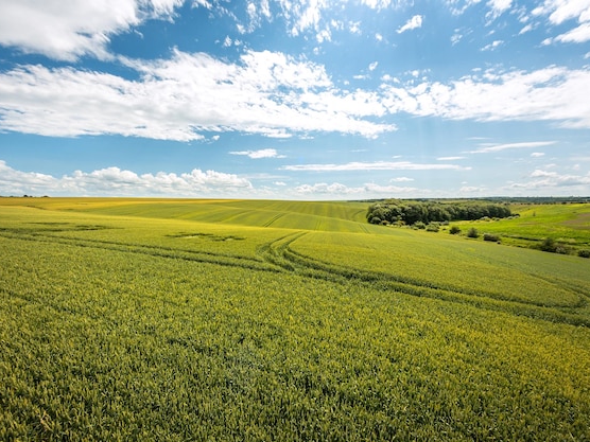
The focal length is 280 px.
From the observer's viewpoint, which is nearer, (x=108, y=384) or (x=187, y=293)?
(x=108, y=384)

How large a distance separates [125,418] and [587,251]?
7746 centimetres

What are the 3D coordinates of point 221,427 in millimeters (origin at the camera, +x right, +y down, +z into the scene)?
(-1637, 4566, 6117)

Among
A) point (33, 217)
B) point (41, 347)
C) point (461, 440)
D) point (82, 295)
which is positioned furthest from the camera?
point (33, 217)

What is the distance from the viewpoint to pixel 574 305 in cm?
1870

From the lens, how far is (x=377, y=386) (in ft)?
26.6

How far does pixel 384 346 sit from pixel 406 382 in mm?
1942

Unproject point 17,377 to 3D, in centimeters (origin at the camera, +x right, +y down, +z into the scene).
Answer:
(-717, 407, 693)

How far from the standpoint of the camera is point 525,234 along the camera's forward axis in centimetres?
7990

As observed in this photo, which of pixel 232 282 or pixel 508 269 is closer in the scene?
pixel 232 282

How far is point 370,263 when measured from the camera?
23929 millimetres

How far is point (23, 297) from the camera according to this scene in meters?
11.9

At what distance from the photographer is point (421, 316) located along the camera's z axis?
45.9ft

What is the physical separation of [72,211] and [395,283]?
272 feet

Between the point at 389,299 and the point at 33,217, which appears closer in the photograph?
the point at 389,299

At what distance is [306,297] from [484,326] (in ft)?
27.6

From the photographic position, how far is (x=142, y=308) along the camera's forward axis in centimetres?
1189

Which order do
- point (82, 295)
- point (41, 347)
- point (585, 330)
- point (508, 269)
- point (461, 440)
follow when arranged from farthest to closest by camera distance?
point (508, 269) > point (585, 330) > point (82, 295) > point (41, 347) > point (461, 440)

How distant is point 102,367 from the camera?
7.72m

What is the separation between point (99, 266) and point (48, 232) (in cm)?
1880

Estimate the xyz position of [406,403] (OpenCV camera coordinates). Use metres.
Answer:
(2.93, 4.84, 7.58)

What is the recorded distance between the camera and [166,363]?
26.9 ft

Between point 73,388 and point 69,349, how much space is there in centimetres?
210
